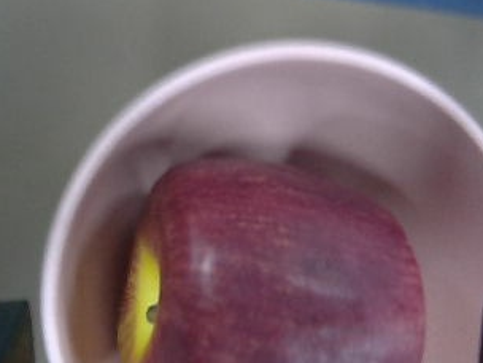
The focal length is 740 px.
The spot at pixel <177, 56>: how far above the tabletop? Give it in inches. 0.0
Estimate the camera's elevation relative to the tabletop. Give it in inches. 8.8
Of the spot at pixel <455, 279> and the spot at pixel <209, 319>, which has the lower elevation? spot at pixel <455, 279>
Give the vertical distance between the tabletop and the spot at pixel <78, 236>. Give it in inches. 1.5
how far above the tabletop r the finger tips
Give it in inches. 2.8
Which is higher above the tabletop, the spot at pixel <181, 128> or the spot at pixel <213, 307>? spot at pixel <213, 307>
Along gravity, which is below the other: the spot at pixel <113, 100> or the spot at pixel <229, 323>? spot at pixel <113, 100>
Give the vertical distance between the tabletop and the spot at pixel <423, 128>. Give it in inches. 0.8
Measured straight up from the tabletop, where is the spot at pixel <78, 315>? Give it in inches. 1.6
